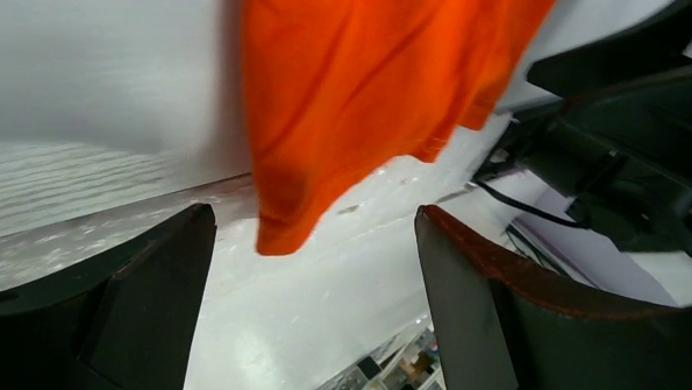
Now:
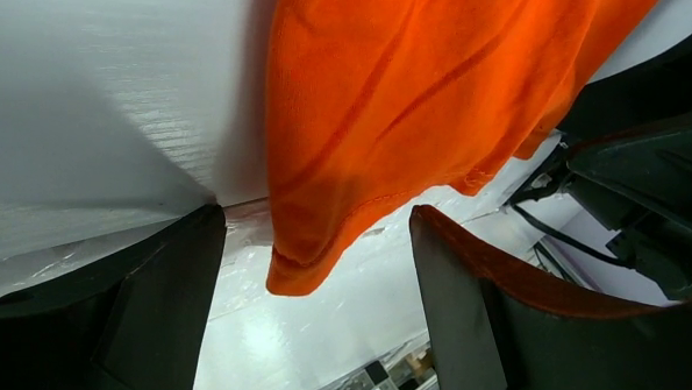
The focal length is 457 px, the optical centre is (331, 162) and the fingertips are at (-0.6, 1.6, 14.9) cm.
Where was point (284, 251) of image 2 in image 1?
[268, 213]
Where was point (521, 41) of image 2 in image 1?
[453, 16]
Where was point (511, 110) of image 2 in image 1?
[453, 78]
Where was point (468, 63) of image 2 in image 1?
[409, 37]
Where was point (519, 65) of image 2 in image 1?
[454, 37]
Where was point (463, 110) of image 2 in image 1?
[411, 79]
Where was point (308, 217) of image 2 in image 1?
[286, 178]
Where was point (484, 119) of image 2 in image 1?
[431, 88]
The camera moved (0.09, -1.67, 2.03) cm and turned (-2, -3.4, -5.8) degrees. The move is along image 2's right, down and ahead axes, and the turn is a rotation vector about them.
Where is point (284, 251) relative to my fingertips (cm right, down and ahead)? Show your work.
In image 1: (268, 213)
Lens distortion: small
Corrected for the turn = (268, 213) rotated by (2, 3.4, 5.8) degrees = (292, 191)
Parallax in y = 191 - 251 = -60 px
Pixels from centre = 191 - 162 = 29 px
Depth = (focal length * move down - pixels from centre * move ahead) / parallax = (457 * (-1.67) - 29 * 2.03) / (-60) = (-763.19 - 58.87) / (-60) = -822.06 / (-60) = 13.7 cm
Right of the camera = (x - centre x) * depth / focal length = (284 - 331) * 13.7 / 457 = -1.4 cm
Down from the camera = (y - centre y) * depth / focal length = (251 - 162) * 13.7 / 457 = 2.7 cm
From the fingertips = (right, down, depth) - fingertips = (-1.4, 2.7, 13.7) - (-0.6, 1.6, 14.9) = (-0.8, 1.1, -1.2) cm
Between the fingers? yes
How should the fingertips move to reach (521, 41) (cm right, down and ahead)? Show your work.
In image 1: (453, 16)
Lens distortion: small
Corrected for the turn = (453, 16) rotated by (2, 3.4, 5.8) degrees = (500, 10)
Parallax in y = 10 - 41 = -31 px
Pixels from centre = 10 - 162 = -152 px
Depth = (focal length * move down - pixels from centre * move ahead) / parallax = (457 * (-1.67) - (-152) * 2.03) / (-31) = (-763.19 - (-308.56)) / (-31) = -454.63 / (-31) = 14.7 cm
Right of the camera = (x - centre x) * depth / focal length = (521 - 331) * 14.7 / 457 = 6.1 cm
Down from the camera = (y - centre y) * depth / focal length = (41 - 162) * 14.7 / 457 = -3.9 cm
From the fingertips = (right, down, depth) - fingertips = (6.1, -3.9, 14.7) - (-0.6, 1.6, 14.9) = (6.7, -5.5, -0.2) cm
Between the fingers? no
